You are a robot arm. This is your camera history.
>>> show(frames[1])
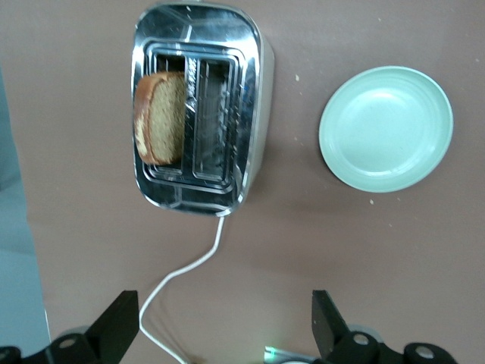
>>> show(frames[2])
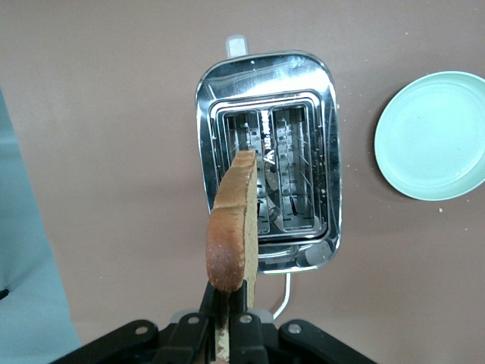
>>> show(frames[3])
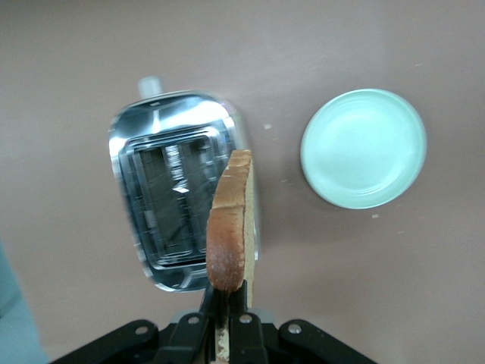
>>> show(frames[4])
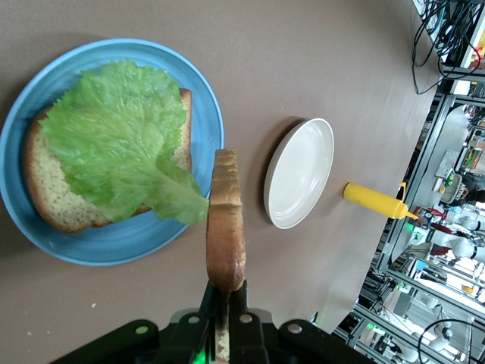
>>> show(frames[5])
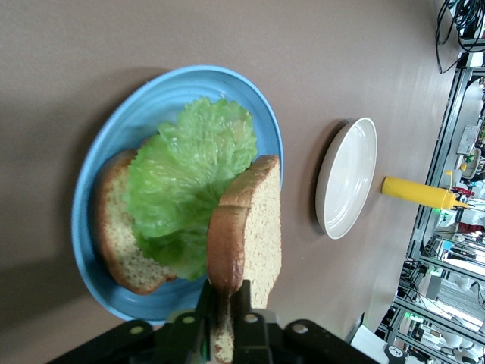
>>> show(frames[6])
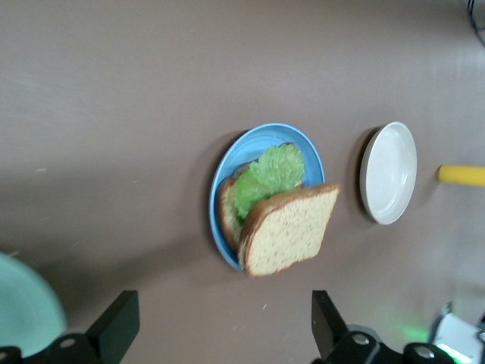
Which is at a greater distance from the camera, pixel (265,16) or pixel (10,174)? Pixel (265,16) is farther.
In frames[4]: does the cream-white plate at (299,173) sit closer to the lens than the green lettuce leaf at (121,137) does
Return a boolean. False
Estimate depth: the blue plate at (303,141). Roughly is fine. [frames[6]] The camera is 0.41 m from the blue plate at (303,141).
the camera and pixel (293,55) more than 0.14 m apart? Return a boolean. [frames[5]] True
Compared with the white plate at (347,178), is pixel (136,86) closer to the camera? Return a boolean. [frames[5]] True
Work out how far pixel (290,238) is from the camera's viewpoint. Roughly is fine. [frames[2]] The camera is 0.34 m from pixel (290,238).
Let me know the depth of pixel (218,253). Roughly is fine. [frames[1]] Close to 0.62 m.
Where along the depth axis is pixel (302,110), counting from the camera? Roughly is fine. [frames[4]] About 0.48 m.
